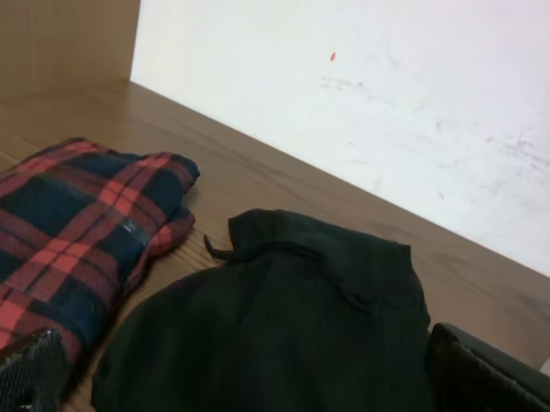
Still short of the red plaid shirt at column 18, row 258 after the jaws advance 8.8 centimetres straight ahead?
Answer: yes
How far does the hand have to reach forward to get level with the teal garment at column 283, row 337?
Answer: 11.8 centimetres
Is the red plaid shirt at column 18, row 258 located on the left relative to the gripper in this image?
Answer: yes
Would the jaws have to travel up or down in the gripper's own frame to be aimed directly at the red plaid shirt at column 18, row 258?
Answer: down
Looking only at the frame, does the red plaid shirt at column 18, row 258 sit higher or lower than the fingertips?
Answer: higher
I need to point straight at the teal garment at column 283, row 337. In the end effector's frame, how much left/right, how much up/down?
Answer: 3.1 centimetres to the right, 11.3 centimetres down
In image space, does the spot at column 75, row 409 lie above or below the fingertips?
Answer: below
